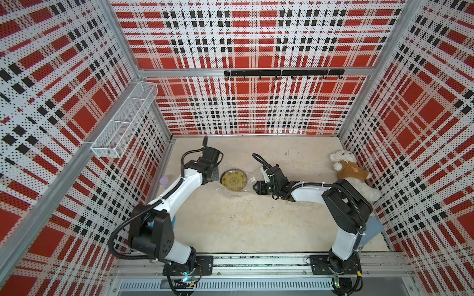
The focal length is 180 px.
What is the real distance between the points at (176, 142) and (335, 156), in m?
1.00
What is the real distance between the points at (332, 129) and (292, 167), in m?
0.42
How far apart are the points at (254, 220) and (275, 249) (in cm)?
15.3
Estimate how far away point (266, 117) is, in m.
1.19
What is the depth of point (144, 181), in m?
0.98
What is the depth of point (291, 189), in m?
0.68
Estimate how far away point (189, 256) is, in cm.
65.4
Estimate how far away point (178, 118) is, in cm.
116.8
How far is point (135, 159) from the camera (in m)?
0.92
